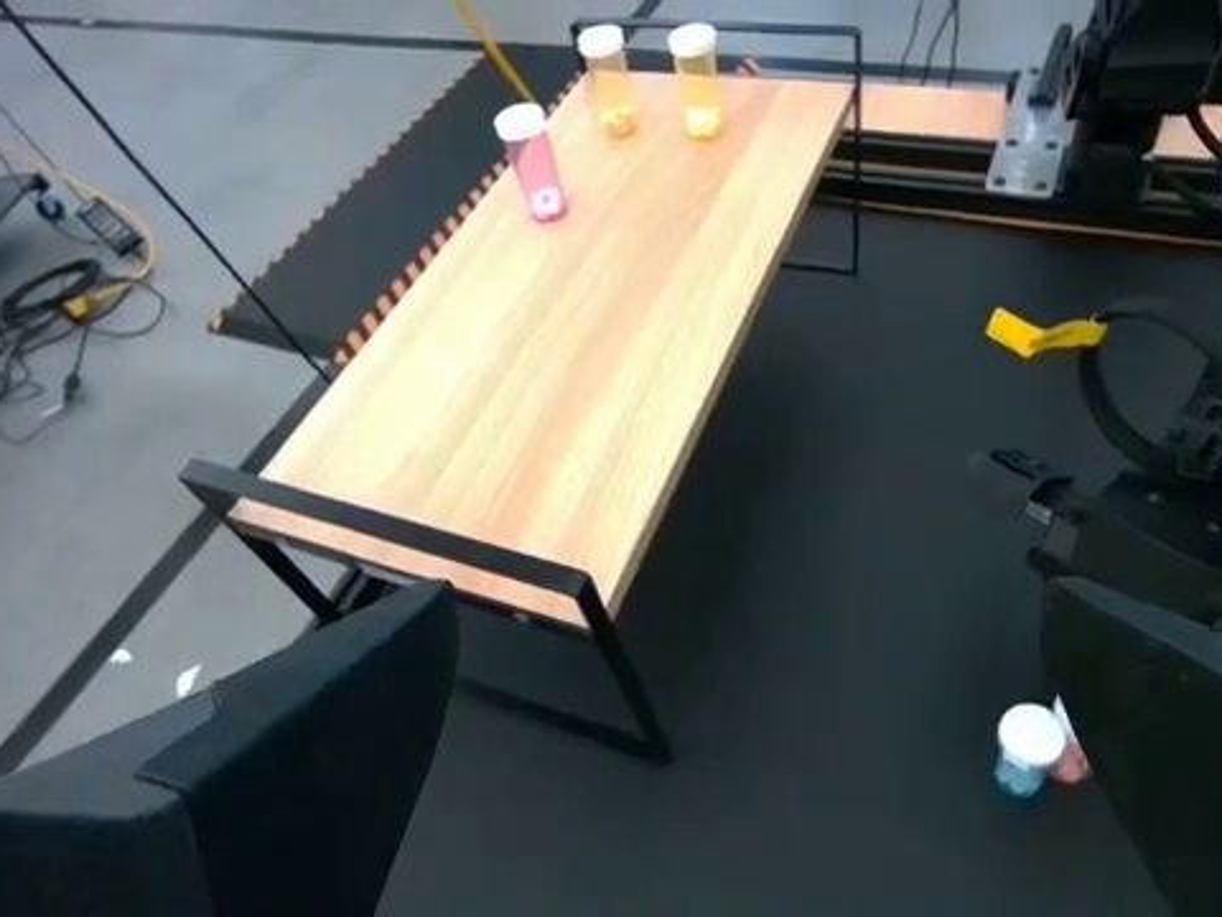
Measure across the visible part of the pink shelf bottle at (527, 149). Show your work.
Actual size ~ 6.3 cm
Edges: (516, 106), (545, 219)
Size in pixels = sqrt((545 - 516)**2 + (219 - 106)**2) = 117 px
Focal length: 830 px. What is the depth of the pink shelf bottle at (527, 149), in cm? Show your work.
Distance = focal length * actual size / size in pixels = 830 * 6.3 / 117 = 44.7 cm
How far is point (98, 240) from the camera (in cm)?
247.8
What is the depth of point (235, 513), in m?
0.382
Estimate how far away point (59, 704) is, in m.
1.544
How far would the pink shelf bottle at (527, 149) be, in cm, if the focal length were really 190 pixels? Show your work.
Distance = focal length * actual size / size in pixels = 190 * 6.3 / 117 = 10.2 cm
